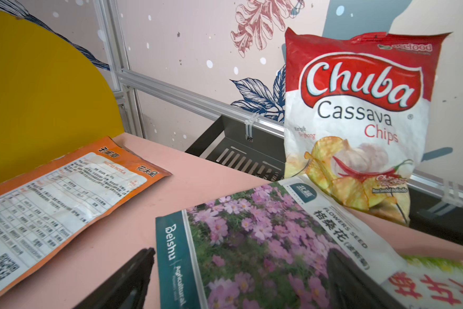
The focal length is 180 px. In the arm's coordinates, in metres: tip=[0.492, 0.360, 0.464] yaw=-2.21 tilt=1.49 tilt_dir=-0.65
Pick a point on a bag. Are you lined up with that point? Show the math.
Bag: at (359, 83)
Going straight down, the gripper lands at: (230, 288)
Error right in the picture ≈ 0.127 m
Error up in the picture ≈ 0.156 m
Picture right, in the arm's axes = (cos(yaw), sin(yaw)) = (cos(-2.21), sin(-2.21)) = (-0.597, -0.803)
Picture up, in the arm's axes = (-sin(yaw), cos(yaw)) = (0.803, -0.597)
Move = error right × picture right + error up × picture up = 0.127 × (-0.597, -0.803) + 0.156 × (0.803, -0.597) = (0.049, -0.195) m
Goal = tip + move = (0.492, 0.360) + (0.049, -0.195) = (0.541, 0.165) m
Distance to move = √(0.049² + (-0.195)²) = 0.201 m
Lined up (within 0.02 m)? 0.201 ≥ 0.02, so no
